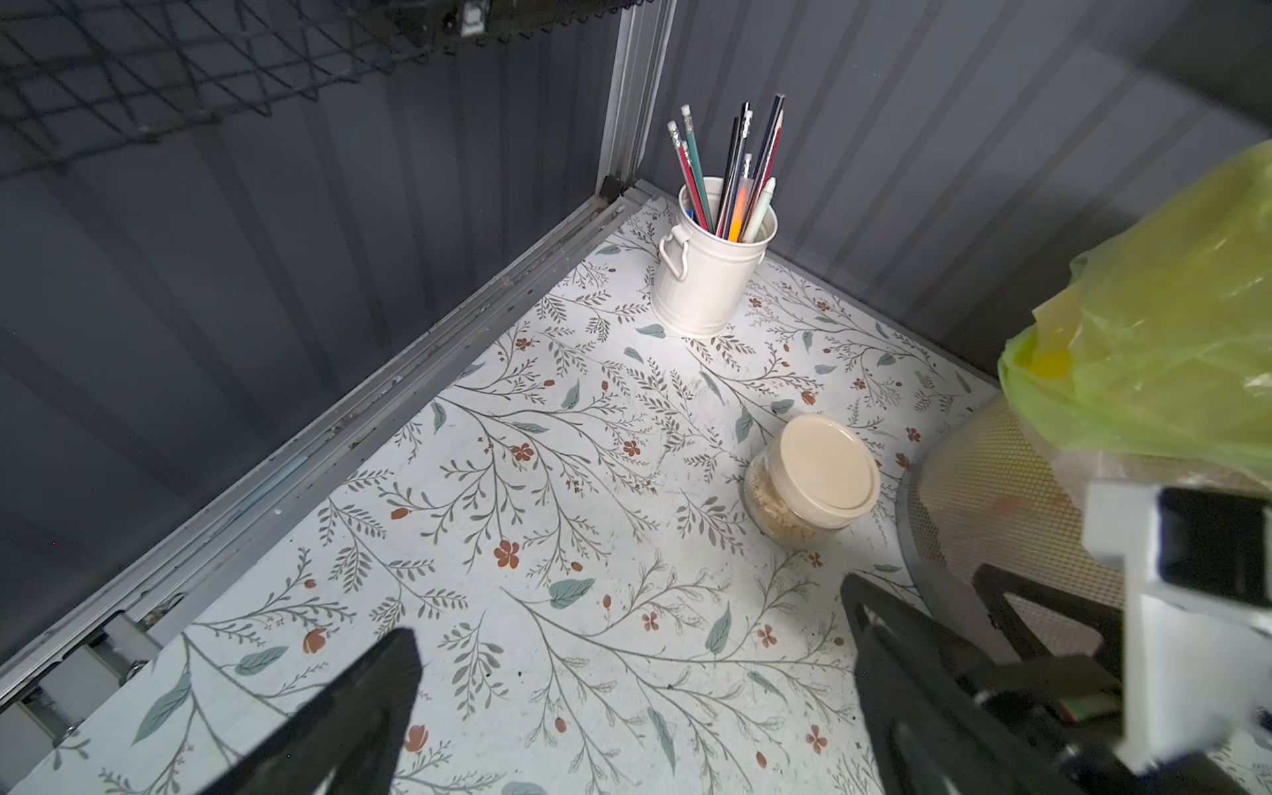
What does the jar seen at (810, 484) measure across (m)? ~0.099 m
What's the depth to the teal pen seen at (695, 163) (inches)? ~15.7 in
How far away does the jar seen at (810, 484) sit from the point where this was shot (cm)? ~31.3 cm
